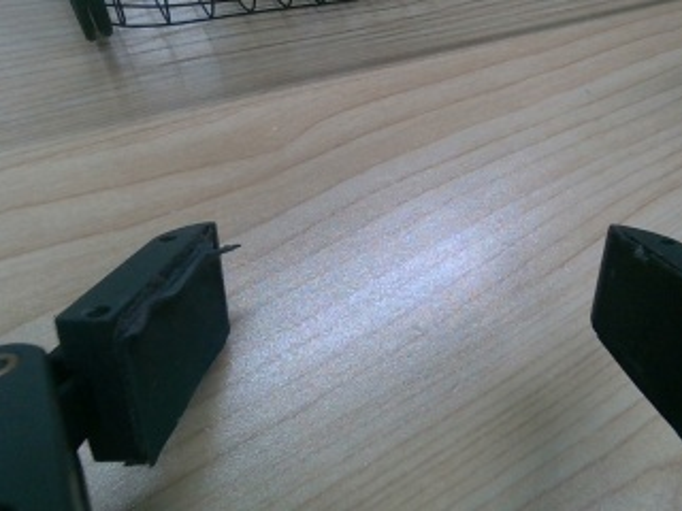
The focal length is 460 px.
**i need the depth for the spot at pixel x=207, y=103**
0.142 m.

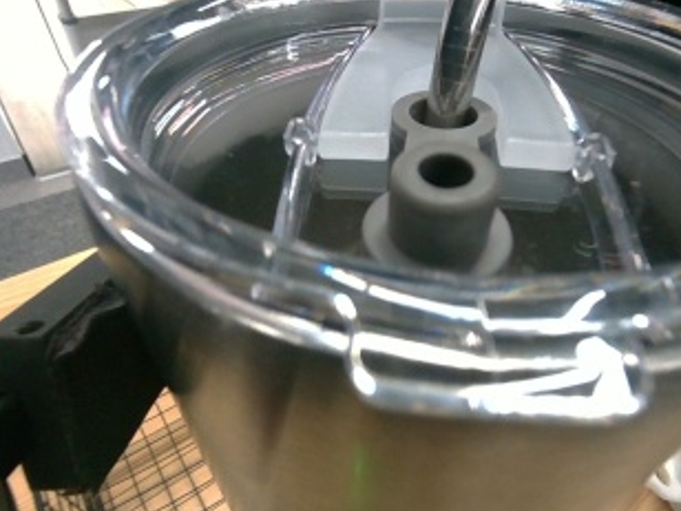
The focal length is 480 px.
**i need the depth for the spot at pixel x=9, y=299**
0.379 m.

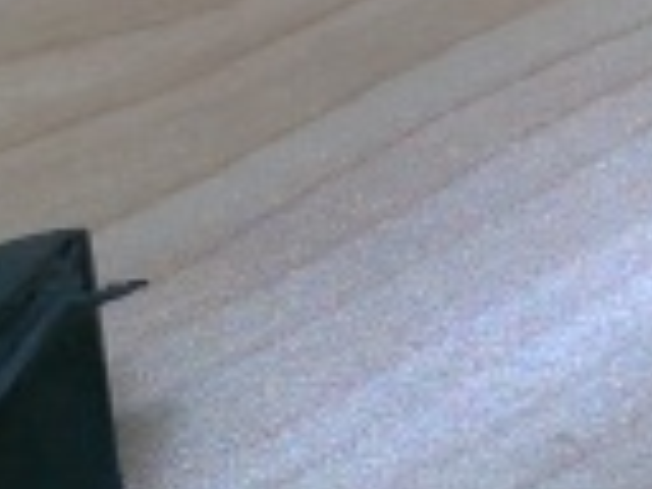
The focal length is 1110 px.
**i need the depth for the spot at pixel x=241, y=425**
0.108 m.

